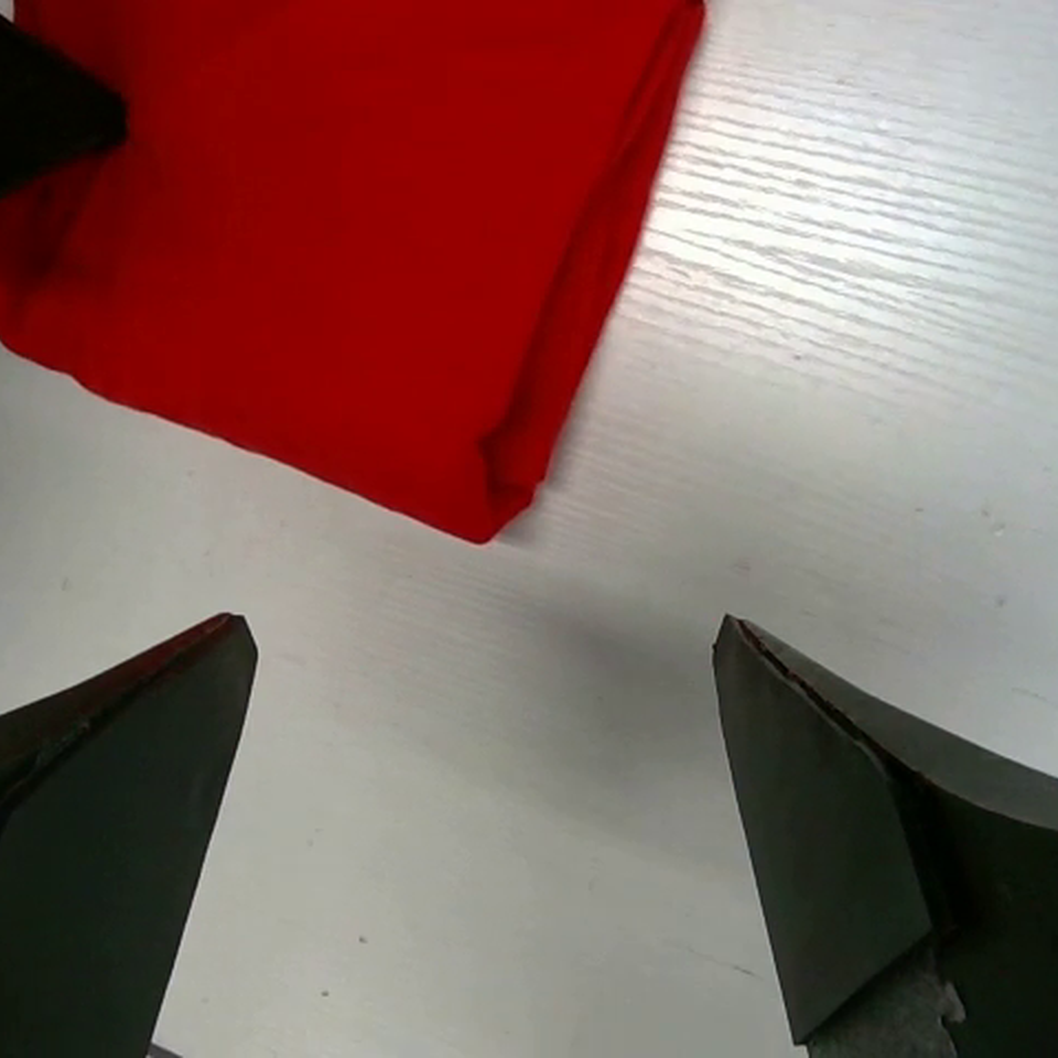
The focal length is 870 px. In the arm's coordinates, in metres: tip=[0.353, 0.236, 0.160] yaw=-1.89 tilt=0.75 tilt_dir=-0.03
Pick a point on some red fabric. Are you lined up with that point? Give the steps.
Red fabric: at (349, 252)
Where the gripper would land if lowered vertically: (612, 519)
Error right in the image ≈ -0.085 m
Error up in the image ≈ 0.086 m
Image right, in the arm's axes = (cos(yaw), sin(yaw)) = (cos(-1.89), sin(-1.89)) = (-0.314, -0.949)
Image up, in the arm's axes = (-sin(yaw), cos(yaw)) = (0.949, -0.314)
Move = error right · image right + error up · image up = -0.085 · (-0.314, -0.949) + 0.086 · (0.949, -0.314) = (0.108, 0.054) m
New position = tip + move = (0.353, 0.236) + (0.108, 0.054) = (0.461, 0.290) m
Length of the move = √(0.108² + 0.054²) = 0.121 m
Lined up (within 0.02 m)? 0.121 ≥ 0.02, so no
